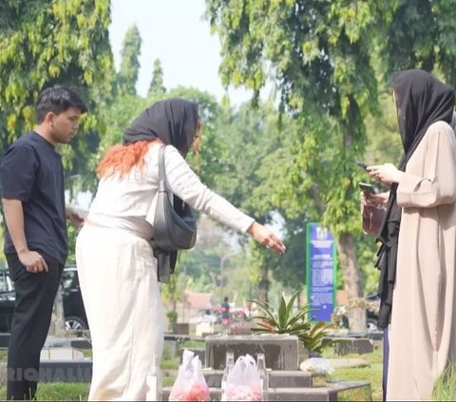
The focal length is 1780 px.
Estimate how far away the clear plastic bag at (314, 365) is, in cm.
1076.0
